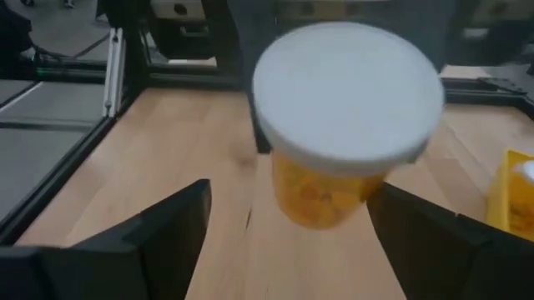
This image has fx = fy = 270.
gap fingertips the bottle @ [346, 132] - 5.8 centimetres
